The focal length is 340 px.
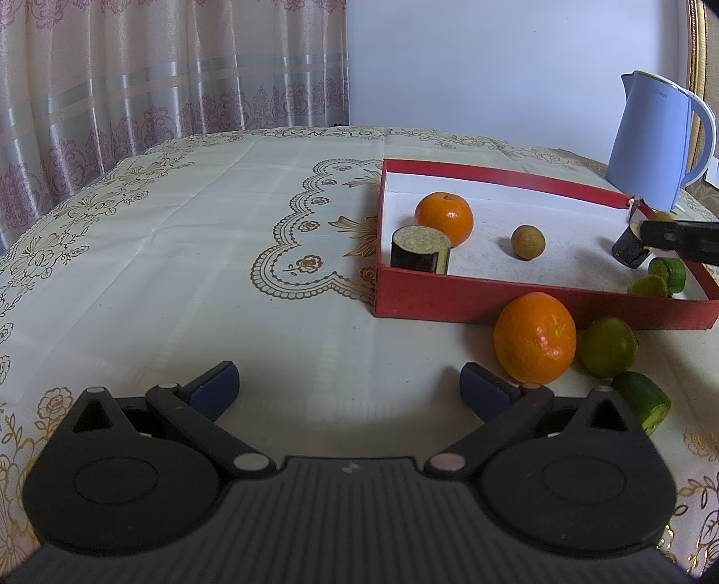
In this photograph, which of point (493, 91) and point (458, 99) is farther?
point (458, 99)

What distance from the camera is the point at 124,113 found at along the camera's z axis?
0.594 meters

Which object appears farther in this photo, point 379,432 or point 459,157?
point 459,157

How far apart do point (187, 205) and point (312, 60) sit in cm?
101.6

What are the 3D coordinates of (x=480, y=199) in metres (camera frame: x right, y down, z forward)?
(0.129, -0.086, 0.311)

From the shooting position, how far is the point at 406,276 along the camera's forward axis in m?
0.164

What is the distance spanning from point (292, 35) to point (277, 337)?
45.37 inches

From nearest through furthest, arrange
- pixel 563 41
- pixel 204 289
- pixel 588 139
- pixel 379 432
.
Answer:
1. pixel 379 432
2. pixel 204 289
3. pixel 563 41
4. pixel 588 139

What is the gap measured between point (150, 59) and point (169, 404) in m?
0.860

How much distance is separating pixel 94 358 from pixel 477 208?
0.327 metres

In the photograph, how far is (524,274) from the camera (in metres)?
0.217

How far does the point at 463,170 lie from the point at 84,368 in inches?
13.71

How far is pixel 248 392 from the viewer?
0.145 meters

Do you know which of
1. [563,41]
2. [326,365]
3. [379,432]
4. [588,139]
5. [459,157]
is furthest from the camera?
[588,139]

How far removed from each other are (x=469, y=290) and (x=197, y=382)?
13.2cm

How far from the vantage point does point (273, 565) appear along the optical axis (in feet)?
0.113

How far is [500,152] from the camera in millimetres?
479

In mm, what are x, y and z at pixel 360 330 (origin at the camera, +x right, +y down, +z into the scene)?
(5, 24, 179)

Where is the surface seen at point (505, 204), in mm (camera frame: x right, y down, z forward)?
(155, -81, 305)

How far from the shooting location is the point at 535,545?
0.112ft

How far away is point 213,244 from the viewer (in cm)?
24.8

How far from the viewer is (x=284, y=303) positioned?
0.639 ft
